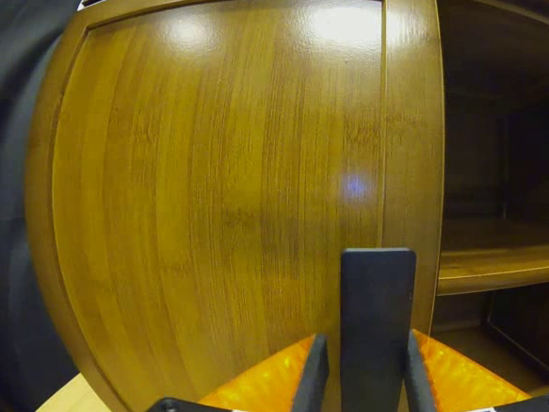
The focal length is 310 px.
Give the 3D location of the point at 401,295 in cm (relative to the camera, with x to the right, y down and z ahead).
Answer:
(5.4, 4.6, 11.9)

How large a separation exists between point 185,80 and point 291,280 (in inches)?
5.40

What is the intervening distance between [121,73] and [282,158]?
12.5cm

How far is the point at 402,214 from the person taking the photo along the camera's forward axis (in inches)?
5.59

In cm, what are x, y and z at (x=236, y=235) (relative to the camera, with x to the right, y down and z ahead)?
(-2.1, 1.7, 16.0)

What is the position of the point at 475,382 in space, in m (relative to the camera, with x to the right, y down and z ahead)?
(0.065, 0.074, 0.072)

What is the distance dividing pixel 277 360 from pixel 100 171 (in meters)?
0.155

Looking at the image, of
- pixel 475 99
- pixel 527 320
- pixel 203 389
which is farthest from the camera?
pixel 475 99

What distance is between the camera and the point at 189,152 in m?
0.158

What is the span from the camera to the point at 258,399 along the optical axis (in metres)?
0.087

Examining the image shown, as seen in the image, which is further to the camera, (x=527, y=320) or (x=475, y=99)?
(x=475, y=99)

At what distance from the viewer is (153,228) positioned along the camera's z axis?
167mm

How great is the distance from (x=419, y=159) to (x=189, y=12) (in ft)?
0.560

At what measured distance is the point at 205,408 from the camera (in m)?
0.074

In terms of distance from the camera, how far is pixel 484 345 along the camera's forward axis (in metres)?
0.352

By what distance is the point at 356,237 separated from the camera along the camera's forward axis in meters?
0.148

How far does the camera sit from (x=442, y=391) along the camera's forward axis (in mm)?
74

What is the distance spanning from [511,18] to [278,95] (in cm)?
19.2

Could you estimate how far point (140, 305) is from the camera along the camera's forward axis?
17.6cm

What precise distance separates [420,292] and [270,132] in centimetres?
12.4

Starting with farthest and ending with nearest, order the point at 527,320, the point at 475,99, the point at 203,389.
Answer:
the point at 475,99
the point at 527,320
the point at 203,389

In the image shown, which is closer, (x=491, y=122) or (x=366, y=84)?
(x=366, y=84)

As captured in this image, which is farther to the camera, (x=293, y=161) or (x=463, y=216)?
(x=463, y=216)
